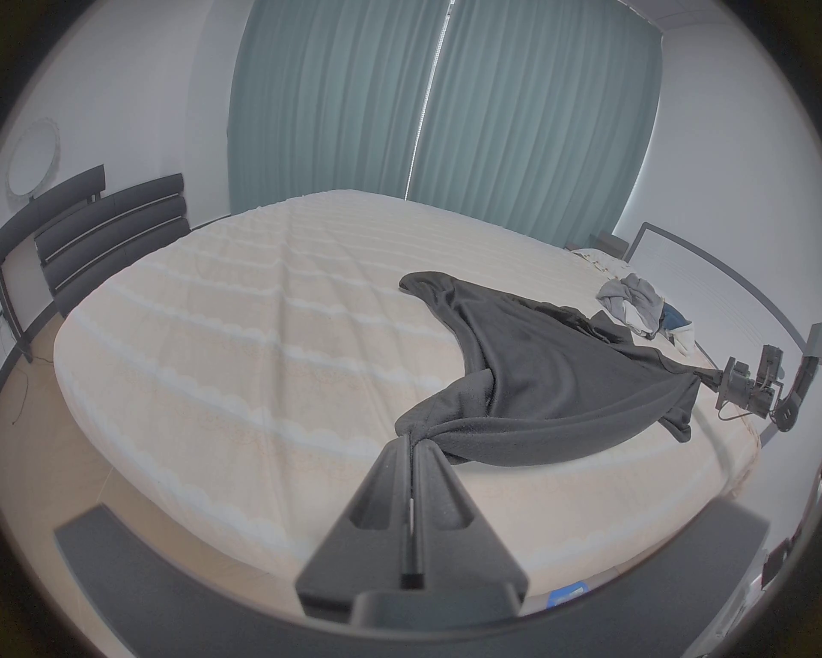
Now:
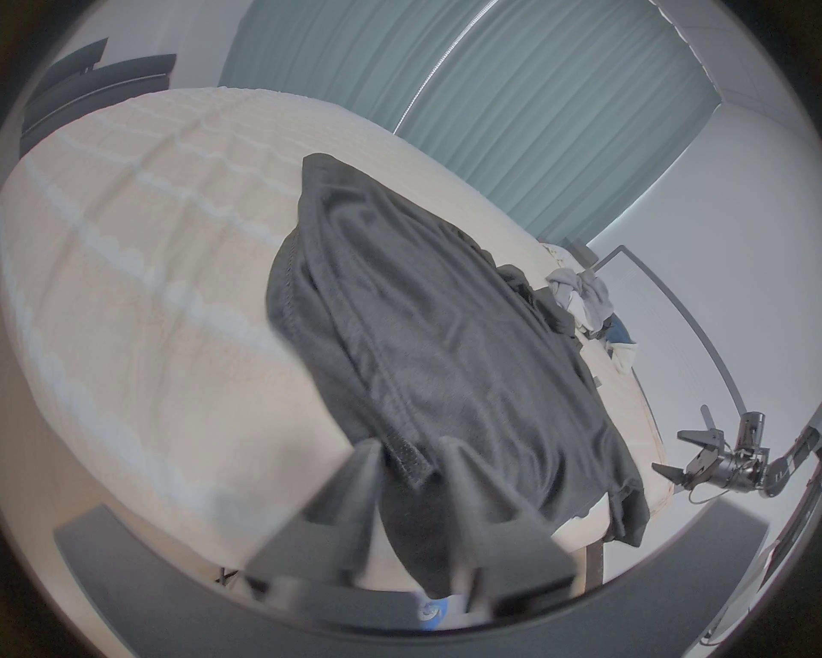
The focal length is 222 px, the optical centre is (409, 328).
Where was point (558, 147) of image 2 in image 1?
[553, 154]
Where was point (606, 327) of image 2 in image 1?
[661, 320]
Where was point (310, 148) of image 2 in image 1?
[390, 266]
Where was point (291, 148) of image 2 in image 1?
[379, 274]
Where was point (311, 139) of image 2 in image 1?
[379, 253]
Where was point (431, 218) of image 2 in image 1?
[511, 304]
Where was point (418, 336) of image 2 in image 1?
[563, 423]
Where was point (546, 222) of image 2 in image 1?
[568, 227]
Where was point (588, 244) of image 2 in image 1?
[614, 233]
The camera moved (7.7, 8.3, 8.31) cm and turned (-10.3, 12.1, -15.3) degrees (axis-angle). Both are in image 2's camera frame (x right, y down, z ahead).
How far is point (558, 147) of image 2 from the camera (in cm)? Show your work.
In image 1: (553, 154)
Lens distortion: too large to triangulate
Depth by eye: about 104.8 cm
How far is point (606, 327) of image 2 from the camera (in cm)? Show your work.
In image 1: (661, 320)
Lens distortion: too large to triangulate
Depth by eye: about 59.1 cm
